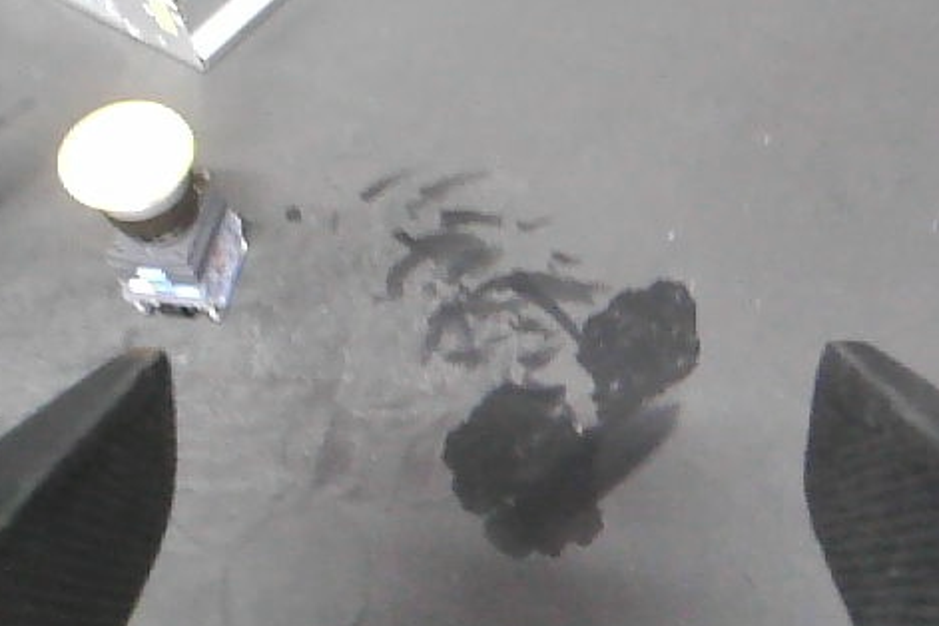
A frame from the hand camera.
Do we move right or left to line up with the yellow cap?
left

